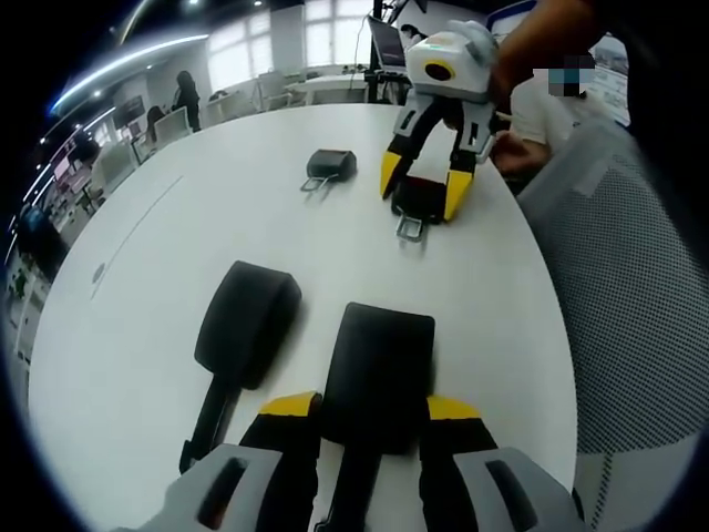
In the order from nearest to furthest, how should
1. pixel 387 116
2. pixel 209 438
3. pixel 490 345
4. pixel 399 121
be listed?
pixel 209 438 → pixel 490 345 → pixel 399 121 → pixel 387 116

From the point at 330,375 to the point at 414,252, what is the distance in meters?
0.126

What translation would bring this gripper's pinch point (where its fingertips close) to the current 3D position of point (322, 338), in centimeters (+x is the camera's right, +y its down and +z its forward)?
(-3.1, -2.3, 3.2)

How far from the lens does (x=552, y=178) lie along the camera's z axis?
0.197m

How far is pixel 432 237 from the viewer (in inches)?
7.95

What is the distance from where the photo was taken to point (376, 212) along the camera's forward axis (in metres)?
0.223

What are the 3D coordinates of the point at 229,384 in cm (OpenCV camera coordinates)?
(-8.5, 6.3, 12.1)

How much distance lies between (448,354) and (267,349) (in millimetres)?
113

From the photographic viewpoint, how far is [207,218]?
23.0cm

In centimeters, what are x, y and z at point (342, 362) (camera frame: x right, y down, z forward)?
(-1.0, 3.7, 10.5)

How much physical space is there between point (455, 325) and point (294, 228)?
0.164 m

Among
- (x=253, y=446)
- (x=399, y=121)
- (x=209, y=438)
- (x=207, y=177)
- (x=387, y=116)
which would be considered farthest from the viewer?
(x=387, y=116)

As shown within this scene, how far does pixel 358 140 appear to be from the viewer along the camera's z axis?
0.346m

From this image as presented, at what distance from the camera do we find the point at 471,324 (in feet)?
0.500

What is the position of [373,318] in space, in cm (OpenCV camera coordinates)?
(0.4, 1.7, 11.7)

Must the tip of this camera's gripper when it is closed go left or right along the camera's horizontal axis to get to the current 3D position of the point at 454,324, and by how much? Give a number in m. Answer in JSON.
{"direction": "right", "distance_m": 0.059}

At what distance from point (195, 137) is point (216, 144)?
0.302 m

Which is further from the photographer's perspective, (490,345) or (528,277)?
(528,277)

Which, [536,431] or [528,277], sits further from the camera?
[528,277]

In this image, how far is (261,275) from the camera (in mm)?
140

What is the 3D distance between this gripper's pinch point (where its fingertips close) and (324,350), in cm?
4.4

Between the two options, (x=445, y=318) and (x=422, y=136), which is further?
(x=422, y=136)

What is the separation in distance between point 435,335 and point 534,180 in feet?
0.835

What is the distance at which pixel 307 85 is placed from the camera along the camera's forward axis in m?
1.460

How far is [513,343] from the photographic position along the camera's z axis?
14.2cm

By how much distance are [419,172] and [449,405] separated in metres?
0.274

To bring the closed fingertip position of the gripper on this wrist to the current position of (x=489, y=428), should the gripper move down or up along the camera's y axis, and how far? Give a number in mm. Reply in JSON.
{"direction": "down", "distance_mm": 30}
